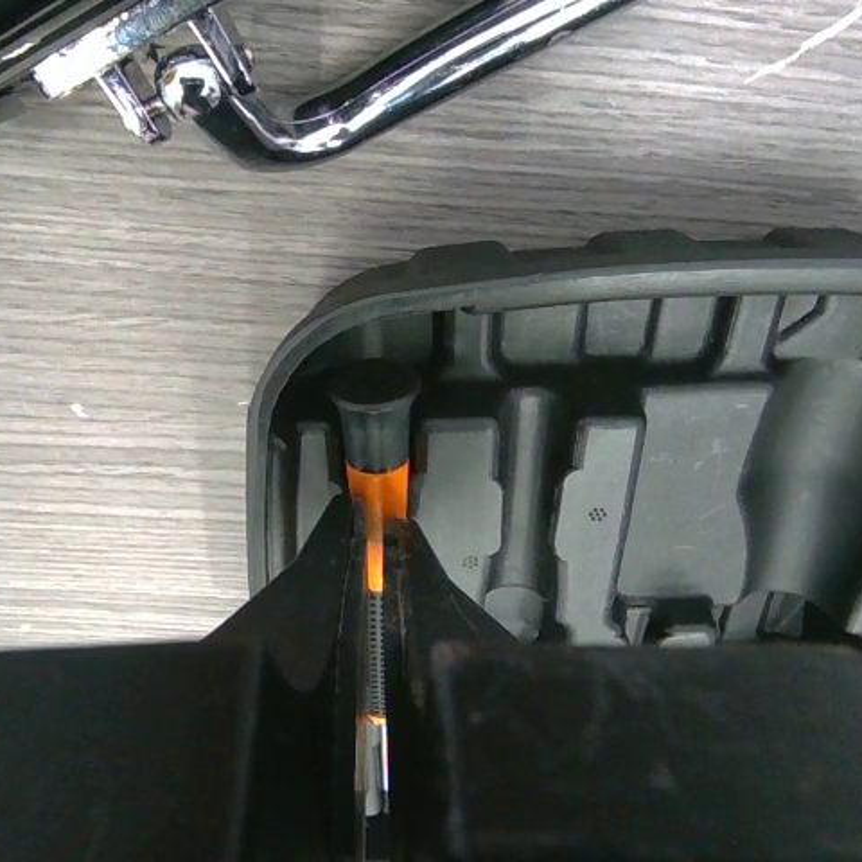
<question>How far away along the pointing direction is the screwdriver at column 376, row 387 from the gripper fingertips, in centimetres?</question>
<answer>1.0</answer>
